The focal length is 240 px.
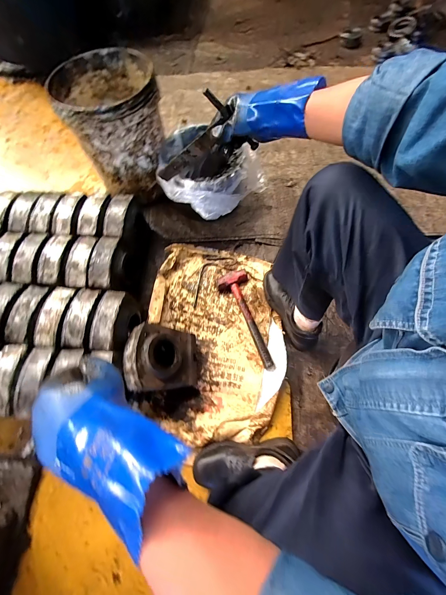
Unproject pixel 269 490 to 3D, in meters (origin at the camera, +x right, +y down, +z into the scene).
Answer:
(0.056, 0.234, 0.296)

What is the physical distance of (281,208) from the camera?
0.92m

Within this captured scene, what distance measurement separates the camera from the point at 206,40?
3.886ft

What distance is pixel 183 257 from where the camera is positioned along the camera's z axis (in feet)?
2.76

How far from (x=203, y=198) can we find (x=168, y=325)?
0.41 m

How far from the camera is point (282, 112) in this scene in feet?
1.34

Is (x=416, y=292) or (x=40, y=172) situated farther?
(x=40, y=172)

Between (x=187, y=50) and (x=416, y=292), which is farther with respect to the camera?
(x=187, y=50)

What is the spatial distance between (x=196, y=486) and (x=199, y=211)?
76.7 cm

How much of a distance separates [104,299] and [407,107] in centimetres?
67.2

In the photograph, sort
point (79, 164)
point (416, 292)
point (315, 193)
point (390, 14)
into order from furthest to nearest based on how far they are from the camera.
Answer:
1. point (390, 14)
2. point (79, 164)
3. point (315, 193)
4. point (416, 292)

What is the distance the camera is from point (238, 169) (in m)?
0.76

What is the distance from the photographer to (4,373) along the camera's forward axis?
1.824 ft

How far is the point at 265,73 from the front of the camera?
3.630 ft

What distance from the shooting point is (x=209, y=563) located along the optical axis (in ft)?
0.58

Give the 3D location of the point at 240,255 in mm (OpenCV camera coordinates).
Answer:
(61, -145, 848)

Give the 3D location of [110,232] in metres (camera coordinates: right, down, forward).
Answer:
(-0.332, -0.192, 0.721)

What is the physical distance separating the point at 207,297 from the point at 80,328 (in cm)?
37.0

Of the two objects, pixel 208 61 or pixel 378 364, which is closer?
pixel 378 364

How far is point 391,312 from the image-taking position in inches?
9.15

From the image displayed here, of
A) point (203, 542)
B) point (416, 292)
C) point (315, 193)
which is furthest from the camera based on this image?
point (315, 193)

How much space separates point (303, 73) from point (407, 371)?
141.8 cm

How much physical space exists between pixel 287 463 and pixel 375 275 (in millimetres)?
443
